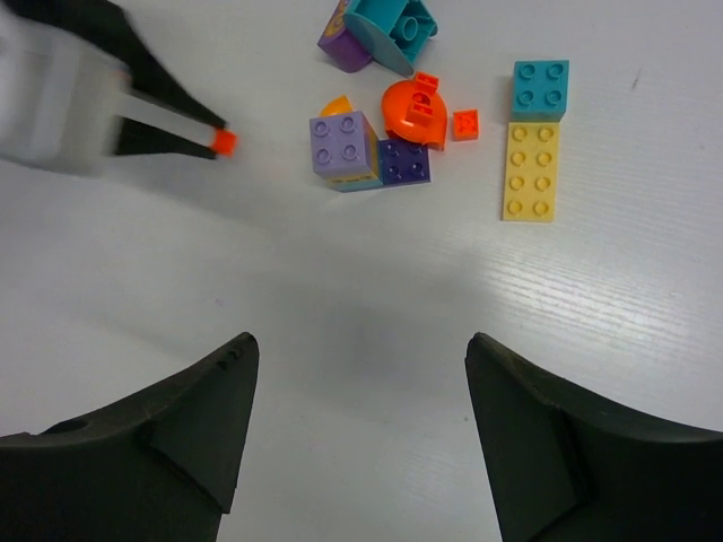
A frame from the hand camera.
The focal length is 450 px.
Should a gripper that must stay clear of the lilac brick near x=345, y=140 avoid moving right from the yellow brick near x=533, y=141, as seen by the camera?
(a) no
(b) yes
a
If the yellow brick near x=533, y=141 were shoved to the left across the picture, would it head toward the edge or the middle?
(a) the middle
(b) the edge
a
